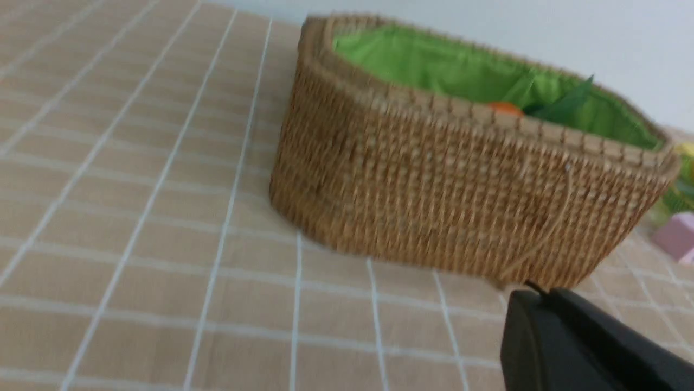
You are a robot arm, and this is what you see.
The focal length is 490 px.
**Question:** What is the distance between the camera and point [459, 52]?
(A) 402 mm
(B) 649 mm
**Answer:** A

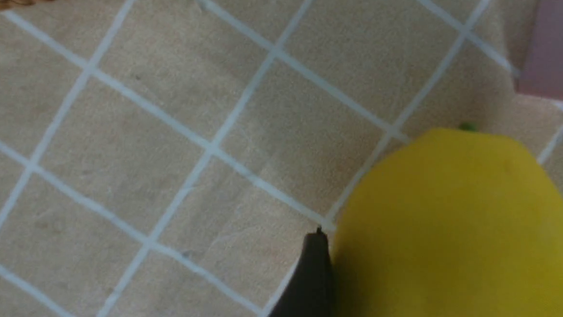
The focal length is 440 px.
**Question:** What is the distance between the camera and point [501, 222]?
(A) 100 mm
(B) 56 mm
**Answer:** A

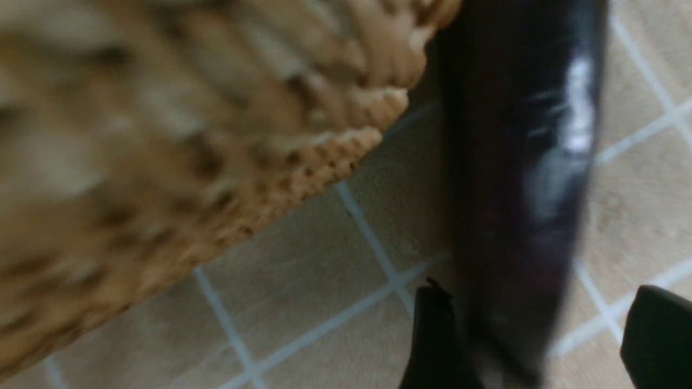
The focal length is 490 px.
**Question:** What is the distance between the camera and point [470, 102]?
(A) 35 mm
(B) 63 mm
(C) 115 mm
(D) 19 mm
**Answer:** C

